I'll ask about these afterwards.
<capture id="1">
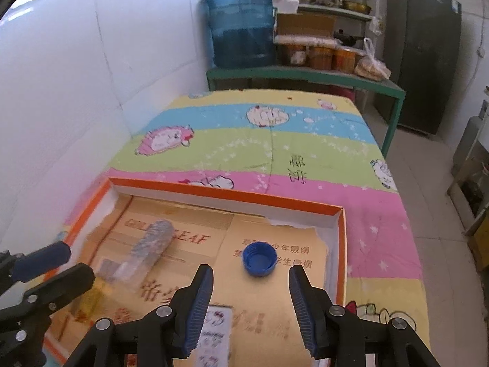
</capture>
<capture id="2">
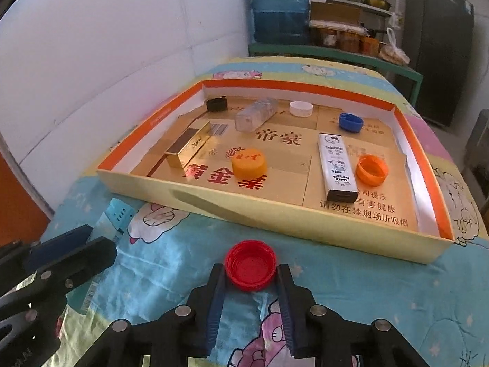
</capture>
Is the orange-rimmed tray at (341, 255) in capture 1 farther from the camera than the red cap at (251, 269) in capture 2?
yes

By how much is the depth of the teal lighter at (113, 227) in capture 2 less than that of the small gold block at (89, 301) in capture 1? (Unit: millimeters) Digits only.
48

